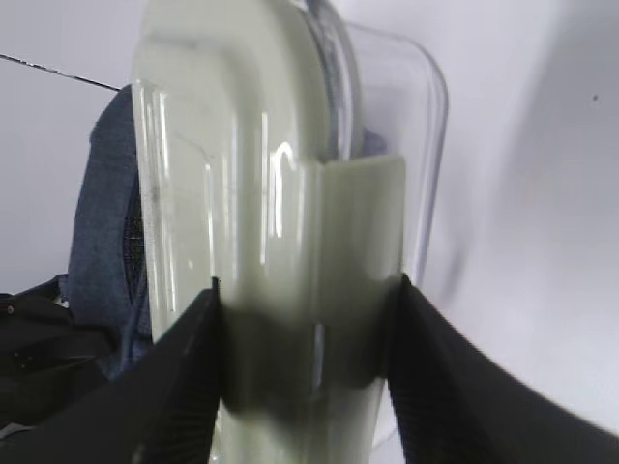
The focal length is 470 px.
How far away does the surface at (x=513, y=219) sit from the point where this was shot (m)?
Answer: 0.295 m
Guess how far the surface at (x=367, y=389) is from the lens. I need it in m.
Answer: 0.107 m
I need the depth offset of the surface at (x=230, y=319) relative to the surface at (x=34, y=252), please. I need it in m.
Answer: -0.626 m
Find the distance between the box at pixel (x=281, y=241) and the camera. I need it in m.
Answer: 0.091 m
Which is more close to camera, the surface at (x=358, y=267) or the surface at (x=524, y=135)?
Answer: the surface at (x=358, y=267)
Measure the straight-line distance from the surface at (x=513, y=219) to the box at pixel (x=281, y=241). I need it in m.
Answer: 0.241 m
